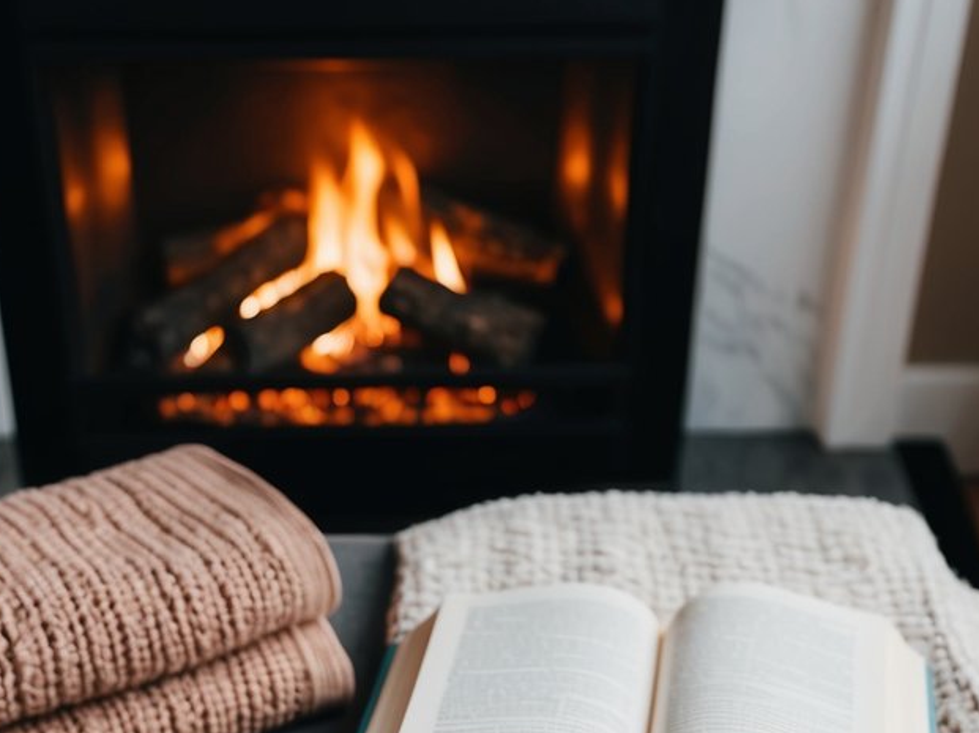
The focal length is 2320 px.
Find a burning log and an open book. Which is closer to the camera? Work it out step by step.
Burning log: at (221, 289), depth ≈ 195.6 cm
Open book: at (658, 729), depth ≈ 106.8 cm
Comparison: 106.8 < 195.6
Answer: open book
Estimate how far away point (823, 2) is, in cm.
185.2
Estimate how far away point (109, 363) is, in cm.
198.8
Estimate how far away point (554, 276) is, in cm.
202.0
